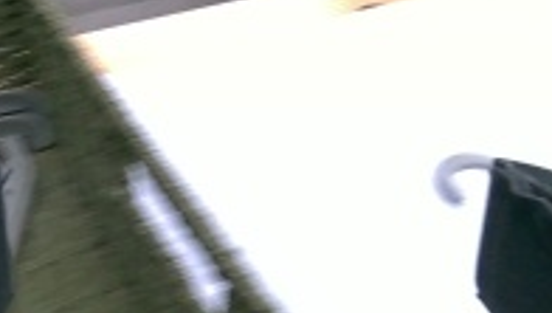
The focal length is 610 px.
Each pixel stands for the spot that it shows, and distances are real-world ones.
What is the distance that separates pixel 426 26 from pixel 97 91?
404 mm

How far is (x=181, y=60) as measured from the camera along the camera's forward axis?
0.485m

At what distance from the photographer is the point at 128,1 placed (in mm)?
1762

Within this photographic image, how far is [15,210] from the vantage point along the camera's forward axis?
12.60 inches

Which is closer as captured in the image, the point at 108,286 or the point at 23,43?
the point at 108,286

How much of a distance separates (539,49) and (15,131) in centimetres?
45.2

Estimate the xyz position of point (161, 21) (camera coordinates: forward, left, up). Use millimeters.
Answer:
(561, 107, 126)

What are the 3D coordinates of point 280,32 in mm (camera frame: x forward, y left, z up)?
(540, -2, 108)

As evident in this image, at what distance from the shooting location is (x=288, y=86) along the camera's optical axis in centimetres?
47.7

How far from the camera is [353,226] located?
0.373m

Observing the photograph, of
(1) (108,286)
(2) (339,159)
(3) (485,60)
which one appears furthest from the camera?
(3) (485,60)

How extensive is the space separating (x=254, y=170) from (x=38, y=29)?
0.163 meters

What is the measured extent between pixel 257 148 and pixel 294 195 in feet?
0.158

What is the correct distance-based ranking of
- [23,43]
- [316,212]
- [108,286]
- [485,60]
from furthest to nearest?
[485,60] > [316,212] > [23,43] > [108,286]

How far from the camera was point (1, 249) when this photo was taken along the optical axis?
86 mm

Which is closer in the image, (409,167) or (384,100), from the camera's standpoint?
(409,167)

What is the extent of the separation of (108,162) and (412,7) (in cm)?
42.2

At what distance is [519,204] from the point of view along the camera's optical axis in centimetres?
9.0

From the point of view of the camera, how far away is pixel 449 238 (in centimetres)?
37.9

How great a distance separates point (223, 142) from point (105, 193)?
137 mm

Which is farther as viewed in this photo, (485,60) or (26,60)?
(485,60)

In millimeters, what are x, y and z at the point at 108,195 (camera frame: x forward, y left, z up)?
(287, 81, -19)

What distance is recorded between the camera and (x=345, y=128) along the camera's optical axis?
17.56 inches
